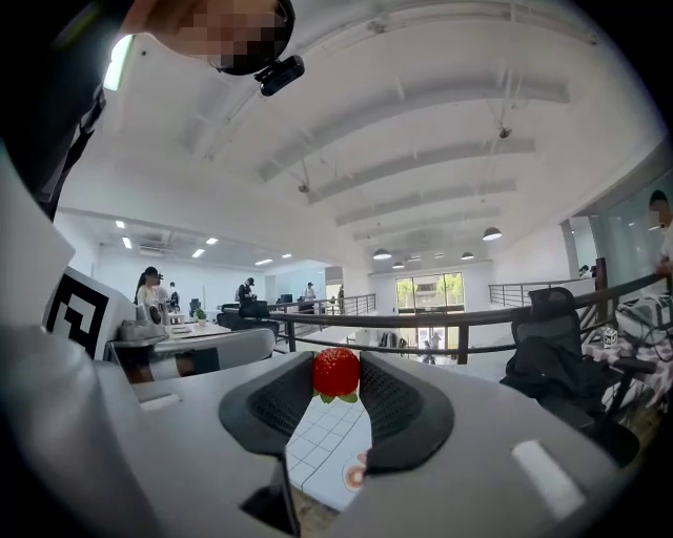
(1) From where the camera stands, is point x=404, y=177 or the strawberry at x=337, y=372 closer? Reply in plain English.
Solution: It looks like the strawberry at x=337, y=372 is nearer.
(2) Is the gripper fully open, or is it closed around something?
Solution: Closed around an object
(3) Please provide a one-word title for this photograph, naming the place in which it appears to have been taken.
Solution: Office
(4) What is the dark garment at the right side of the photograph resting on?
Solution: The dark garment is resting on a black office chair.
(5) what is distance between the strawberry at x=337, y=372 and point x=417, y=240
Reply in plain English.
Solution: approx 6.6 m
